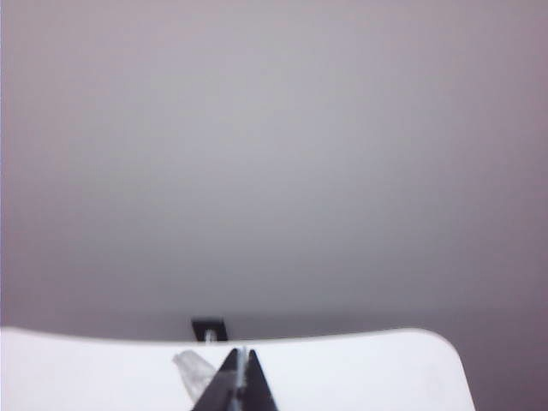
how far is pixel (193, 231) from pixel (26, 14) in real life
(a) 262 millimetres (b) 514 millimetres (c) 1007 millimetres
(b)
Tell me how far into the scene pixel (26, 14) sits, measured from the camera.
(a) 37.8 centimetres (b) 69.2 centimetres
(b)
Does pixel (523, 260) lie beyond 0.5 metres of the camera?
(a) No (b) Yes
(b)
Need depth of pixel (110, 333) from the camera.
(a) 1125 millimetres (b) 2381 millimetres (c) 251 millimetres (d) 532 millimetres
(a)
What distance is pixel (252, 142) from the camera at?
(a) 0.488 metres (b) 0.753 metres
(b)
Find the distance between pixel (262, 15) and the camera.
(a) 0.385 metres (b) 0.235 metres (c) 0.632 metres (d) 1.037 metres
(c)
